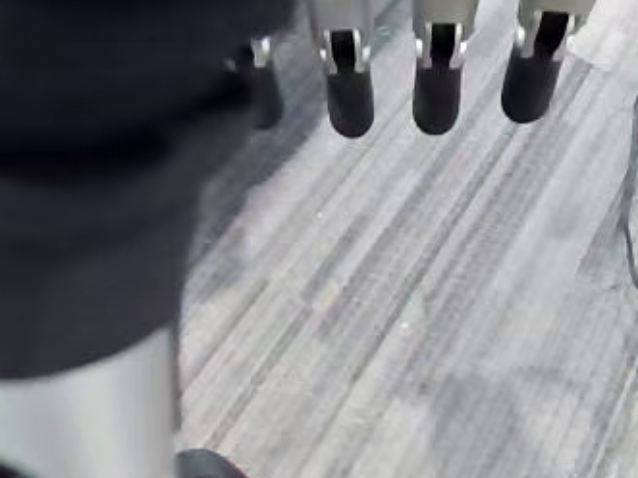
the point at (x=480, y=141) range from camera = 0.713 m
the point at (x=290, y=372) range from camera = 0.600 m
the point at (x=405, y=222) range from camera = 0.667 m
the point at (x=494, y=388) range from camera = 0.587 m
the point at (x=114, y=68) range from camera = 0.068 m
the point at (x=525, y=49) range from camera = 0.142 m
